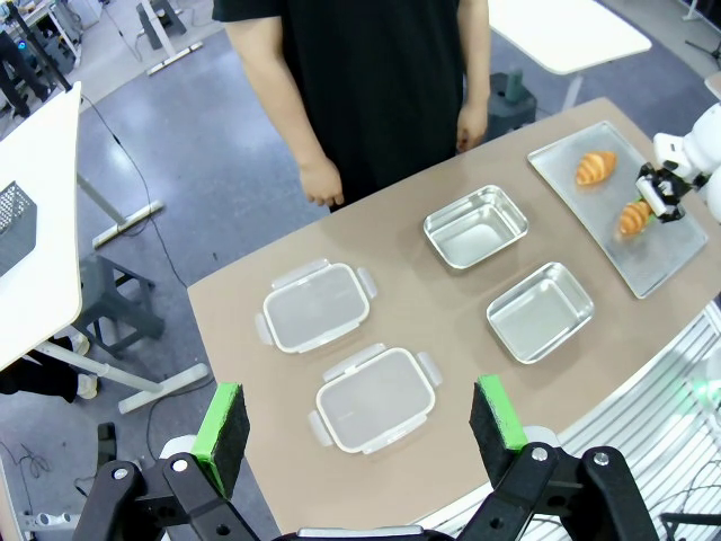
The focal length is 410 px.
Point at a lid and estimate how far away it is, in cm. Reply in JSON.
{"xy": [381, 397], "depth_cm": 68.4}
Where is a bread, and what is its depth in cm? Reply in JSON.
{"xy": [597, 166], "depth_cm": 78.3}
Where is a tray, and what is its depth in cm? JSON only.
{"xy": [544, 309], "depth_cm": 71.2}
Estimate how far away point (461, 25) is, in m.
0.740
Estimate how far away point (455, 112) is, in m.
0.861
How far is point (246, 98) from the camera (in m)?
2.357
